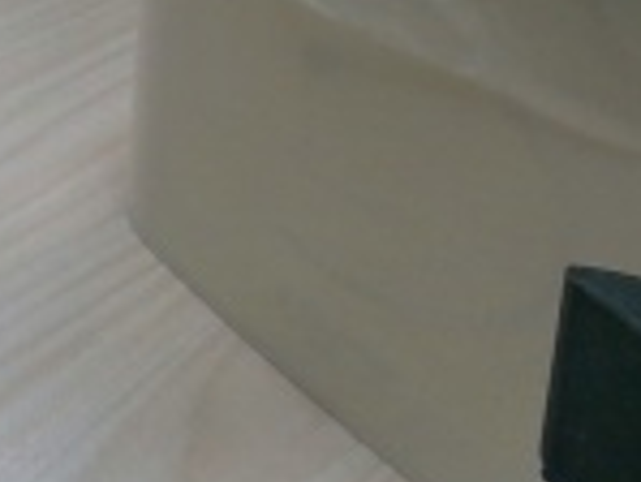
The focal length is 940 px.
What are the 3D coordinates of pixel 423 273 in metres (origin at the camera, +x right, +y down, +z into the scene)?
(0.019, 0.006, 0.184)

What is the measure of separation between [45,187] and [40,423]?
0.247 feet

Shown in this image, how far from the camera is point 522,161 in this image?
15.7 cm

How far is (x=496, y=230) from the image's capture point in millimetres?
168

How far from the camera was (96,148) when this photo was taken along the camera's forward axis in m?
0.269

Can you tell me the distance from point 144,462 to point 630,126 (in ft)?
0.408

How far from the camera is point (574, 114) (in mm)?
145

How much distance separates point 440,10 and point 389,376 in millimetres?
89

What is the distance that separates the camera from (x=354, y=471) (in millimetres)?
220

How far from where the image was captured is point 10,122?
26.6 cm

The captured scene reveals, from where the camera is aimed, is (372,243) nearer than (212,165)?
Yes

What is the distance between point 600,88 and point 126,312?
0.133 meters

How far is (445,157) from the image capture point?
0.167 metres

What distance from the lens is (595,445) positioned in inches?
3.75

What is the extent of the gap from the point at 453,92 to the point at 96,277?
117 mm

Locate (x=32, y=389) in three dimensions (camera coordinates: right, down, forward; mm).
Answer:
(-68, 35, 211)

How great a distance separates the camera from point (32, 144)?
0.263 meters

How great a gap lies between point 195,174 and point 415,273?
0.201ft

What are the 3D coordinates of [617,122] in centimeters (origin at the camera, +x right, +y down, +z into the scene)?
(4.1, -1.7, 14.2)
